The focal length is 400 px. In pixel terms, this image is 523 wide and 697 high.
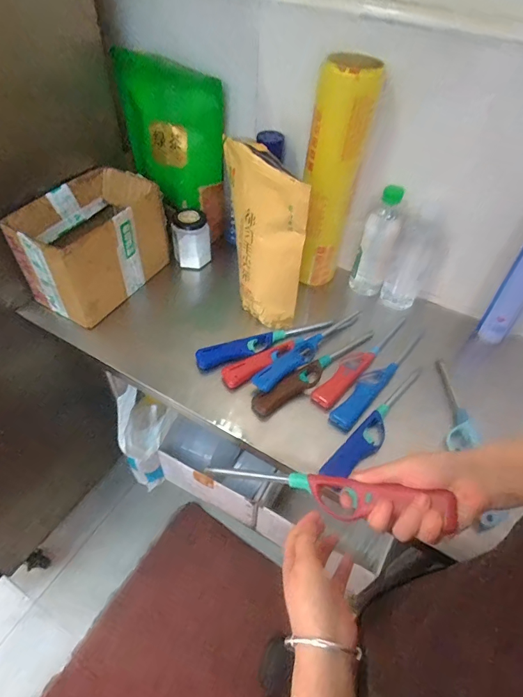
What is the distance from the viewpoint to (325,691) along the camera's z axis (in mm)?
289

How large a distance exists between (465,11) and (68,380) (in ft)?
3.45

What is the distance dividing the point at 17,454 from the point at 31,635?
484 millimetres

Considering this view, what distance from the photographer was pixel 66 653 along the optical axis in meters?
1.04

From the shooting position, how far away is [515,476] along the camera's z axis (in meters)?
0.35

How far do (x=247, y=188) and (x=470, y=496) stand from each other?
0.46 m

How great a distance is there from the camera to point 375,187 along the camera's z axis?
27.16 inches

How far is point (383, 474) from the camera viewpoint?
38.2 cm

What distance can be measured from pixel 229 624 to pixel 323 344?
85.4cm

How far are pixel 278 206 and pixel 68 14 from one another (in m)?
0.47

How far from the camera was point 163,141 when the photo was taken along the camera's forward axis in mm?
773

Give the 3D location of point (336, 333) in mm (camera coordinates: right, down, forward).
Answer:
(131, -26, 704)

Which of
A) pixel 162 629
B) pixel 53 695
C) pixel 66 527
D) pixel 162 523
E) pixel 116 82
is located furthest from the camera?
pixel 162 523

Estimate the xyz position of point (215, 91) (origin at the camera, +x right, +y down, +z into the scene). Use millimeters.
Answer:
(-79, -438, 687)

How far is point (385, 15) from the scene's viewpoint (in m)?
0.53

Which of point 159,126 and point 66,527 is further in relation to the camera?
point 66,527

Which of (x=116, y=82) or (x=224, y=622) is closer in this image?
(x=116, y=82)

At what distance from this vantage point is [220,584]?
44.08 inches

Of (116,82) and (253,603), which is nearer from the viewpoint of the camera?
(116,82)

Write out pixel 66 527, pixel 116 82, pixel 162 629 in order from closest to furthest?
pixel 116 82, pixel 162 629, pixel 66 527

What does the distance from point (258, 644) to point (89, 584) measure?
502 mm

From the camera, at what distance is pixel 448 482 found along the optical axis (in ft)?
1.19

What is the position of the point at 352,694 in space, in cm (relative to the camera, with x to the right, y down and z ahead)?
(6.6, 24.9, 29.2)
